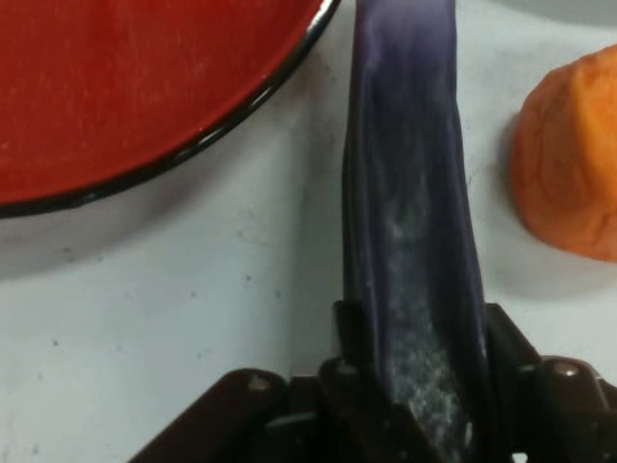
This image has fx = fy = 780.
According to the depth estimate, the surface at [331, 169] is 26.2 centimetres from the camera.
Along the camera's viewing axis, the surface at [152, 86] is 27.4 centimetres out.
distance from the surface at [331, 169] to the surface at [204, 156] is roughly 4.4 centimetres
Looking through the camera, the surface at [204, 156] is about 26.6 centimetres away.
